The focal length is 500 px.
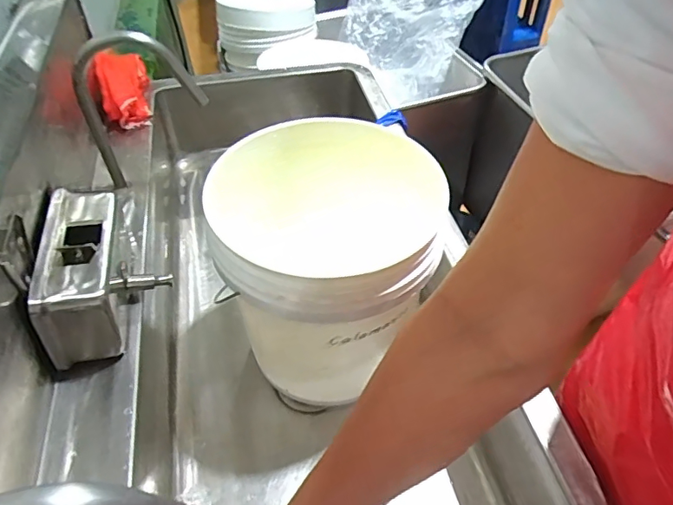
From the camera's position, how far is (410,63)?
160.1 centimetres

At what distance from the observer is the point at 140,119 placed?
959mm

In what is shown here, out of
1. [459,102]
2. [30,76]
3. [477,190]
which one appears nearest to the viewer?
[30,76]

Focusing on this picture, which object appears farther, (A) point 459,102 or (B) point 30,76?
(A) point 459,102

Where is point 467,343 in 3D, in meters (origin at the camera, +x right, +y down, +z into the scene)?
(0.083, 0.058, 0.317)

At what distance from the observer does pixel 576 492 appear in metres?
0.49

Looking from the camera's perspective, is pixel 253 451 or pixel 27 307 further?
pixel 253 451

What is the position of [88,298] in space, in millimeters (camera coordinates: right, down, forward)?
(-262, 49, 527)

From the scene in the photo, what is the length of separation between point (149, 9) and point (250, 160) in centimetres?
154.5

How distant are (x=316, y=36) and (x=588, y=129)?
1.50 meters

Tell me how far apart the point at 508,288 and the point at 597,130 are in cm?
10.0

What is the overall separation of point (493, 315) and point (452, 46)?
1427 mm

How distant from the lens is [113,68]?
958 millimetres

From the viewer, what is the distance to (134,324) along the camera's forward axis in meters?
0.63

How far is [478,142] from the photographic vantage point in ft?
5.04

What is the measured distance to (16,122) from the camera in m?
0.55

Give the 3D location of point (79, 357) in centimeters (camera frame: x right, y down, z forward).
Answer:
(-29.4, 11.9, 57.1)

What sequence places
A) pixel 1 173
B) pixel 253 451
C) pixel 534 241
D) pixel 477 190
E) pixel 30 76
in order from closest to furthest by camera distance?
pixel 534 241 < pixel 1 173 < pixel 30 76 < pixel 253 451 < pixel 477 190

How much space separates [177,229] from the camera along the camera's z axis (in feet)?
3.41

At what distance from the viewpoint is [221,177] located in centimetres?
68.4

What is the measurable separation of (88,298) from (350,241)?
0.37 meters

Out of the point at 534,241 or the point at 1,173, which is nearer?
the point at 534,241

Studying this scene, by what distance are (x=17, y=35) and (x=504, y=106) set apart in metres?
1.23
